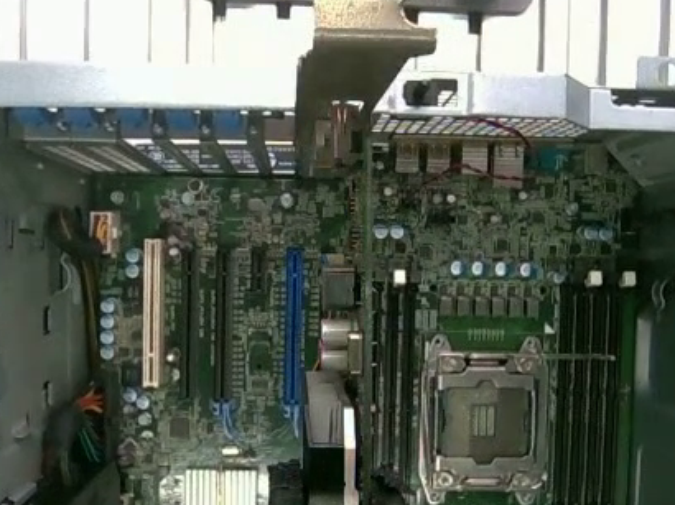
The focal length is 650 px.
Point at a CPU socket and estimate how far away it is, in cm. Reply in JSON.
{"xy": [481, 441], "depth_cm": 38.7}
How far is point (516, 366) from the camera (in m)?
0.39
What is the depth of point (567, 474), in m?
0.39
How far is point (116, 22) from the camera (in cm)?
40.1
